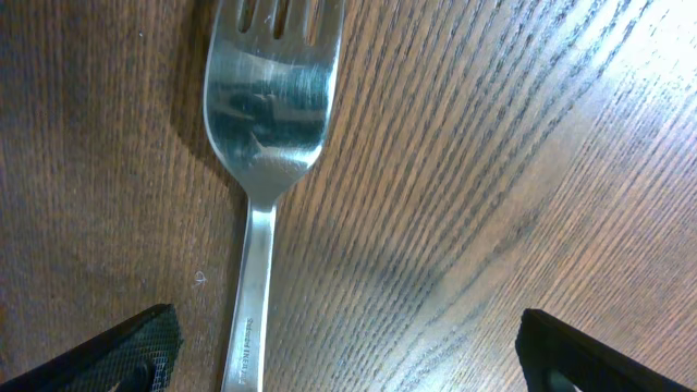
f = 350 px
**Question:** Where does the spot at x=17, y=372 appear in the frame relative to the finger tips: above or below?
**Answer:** below

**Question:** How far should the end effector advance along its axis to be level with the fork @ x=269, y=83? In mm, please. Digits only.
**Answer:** 14

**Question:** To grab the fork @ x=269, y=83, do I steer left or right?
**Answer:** left

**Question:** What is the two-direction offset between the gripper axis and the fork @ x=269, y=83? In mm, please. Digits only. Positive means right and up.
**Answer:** [-18, 60]

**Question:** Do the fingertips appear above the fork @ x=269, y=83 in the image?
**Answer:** no

